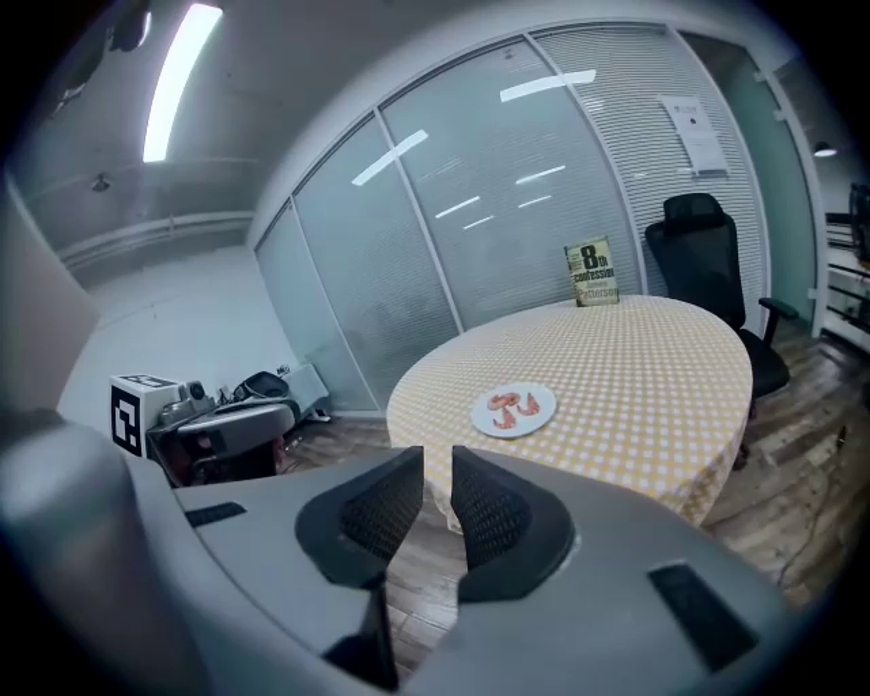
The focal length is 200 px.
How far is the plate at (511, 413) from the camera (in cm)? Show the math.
Physical span ≈ 15.3 cm
Edge pixels: (471, 418), (557, 401)
Span in pixels = √((557 - 471)² + (418 - 401)²) = 88 px
Distance from the camera = focal length × physical span / span in pixels = 200 × 15.3 / 88 = 34.8 cm
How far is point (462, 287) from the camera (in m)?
1.203
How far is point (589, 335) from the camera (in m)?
0.495
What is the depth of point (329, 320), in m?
1.761
